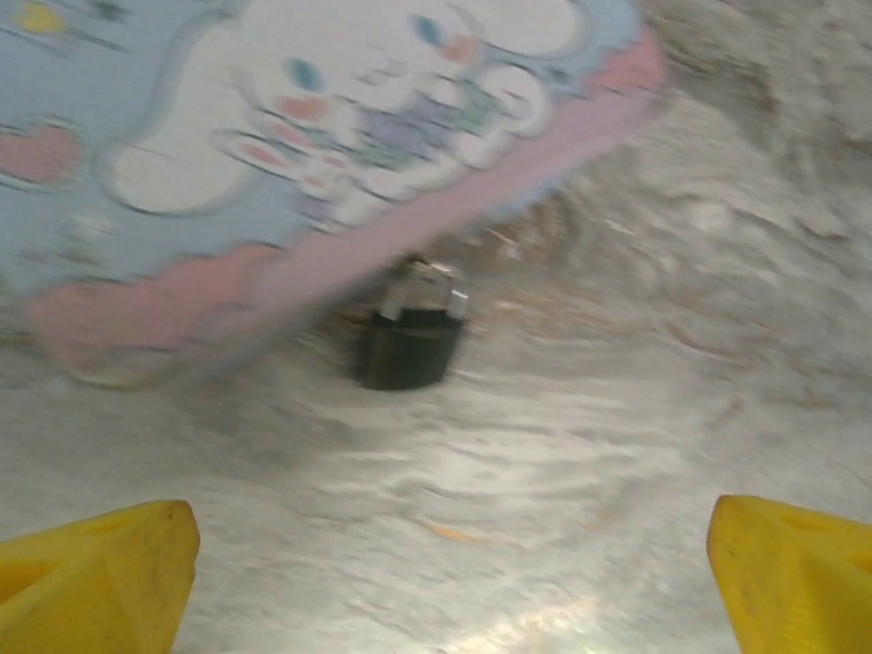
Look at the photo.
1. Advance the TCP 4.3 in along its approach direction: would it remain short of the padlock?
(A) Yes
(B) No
(B) No
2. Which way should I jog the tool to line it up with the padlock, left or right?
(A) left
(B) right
(A) left
